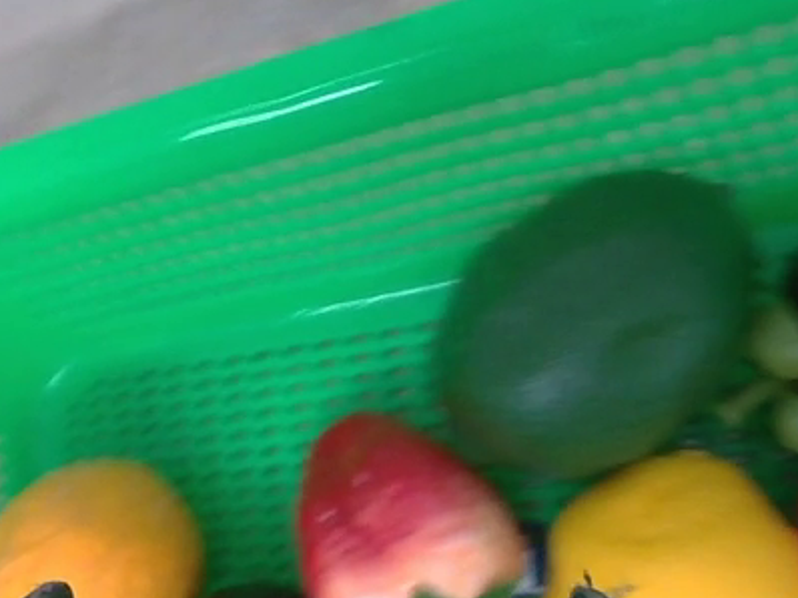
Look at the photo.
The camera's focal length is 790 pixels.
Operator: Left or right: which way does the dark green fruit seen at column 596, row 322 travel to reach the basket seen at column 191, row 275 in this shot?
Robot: Left.
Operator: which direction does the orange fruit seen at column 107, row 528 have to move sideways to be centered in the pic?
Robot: Right.
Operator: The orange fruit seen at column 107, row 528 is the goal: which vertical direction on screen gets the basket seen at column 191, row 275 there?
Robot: Down.
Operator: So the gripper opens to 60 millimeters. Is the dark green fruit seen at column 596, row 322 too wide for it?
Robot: Yes.
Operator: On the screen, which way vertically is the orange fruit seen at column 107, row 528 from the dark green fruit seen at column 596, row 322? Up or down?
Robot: Down.
